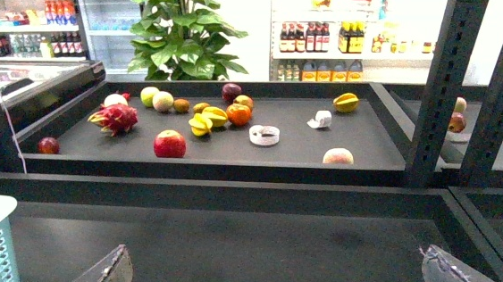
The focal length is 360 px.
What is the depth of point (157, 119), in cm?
134.7
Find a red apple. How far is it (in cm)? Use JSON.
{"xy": [169, 142], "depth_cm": 103.7}
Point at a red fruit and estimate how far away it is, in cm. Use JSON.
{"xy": [117, 118], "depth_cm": 121.4}
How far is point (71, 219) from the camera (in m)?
0.823
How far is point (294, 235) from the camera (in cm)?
76.2
